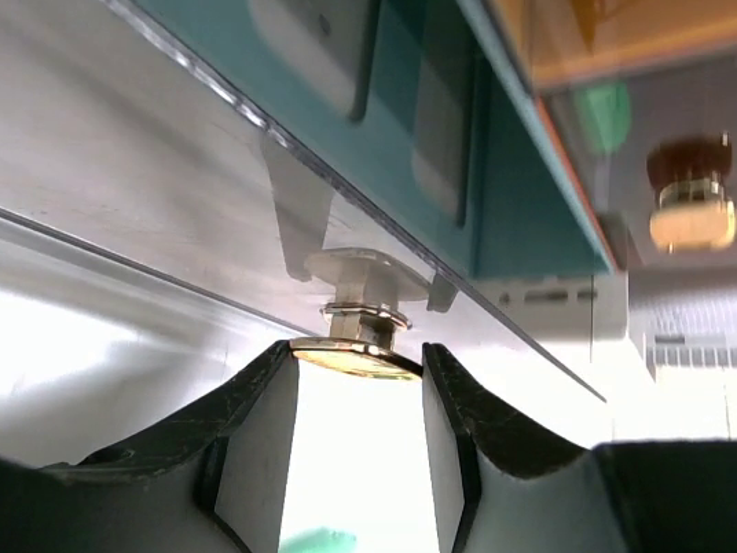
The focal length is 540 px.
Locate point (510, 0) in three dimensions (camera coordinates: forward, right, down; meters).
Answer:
(0.117, 0.031, -0.060)

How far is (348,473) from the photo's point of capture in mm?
206

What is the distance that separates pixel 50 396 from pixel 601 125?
16.1 cm

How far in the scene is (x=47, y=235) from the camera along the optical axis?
0.390 ft

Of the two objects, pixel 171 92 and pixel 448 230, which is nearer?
pixel 171 92

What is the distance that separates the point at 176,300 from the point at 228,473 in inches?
3.06

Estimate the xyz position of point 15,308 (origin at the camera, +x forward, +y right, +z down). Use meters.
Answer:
(0.112, -0.073, 0.007)

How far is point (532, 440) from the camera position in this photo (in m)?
0.077

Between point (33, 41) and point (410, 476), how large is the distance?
21.5 cm

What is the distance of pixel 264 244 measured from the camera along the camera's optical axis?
0.579ft

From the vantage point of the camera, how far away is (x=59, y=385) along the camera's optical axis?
0.118m

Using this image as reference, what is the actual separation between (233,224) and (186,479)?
0.112 m

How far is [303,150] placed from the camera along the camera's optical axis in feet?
0.639

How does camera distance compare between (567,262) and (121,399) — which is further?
(567,262)

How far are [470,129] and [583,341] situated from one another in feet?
0.475

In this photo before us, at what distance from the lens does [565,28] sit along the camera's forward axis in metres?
0.124

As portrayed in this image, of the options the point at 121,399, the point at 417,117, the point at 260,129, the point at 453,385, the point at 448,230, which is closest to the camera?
the point at 453,385

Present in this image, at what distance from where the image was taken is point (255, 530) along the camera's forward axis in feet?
0.307

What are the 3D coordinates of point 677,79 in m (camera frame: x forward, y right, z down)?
(0.137, 0.079, -0.051)

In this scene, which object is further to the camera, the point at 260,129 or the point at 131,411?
the point at 260,129

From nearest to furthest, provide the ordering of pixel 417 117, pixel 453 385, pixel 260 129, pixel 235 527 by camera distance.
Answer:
pixel 235 527 → pixel 453 385 → pixel 260 129 → pixel 417 117

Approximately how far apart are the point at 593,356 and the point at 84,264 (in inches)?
10.38

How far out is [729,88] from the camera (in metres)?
0.138
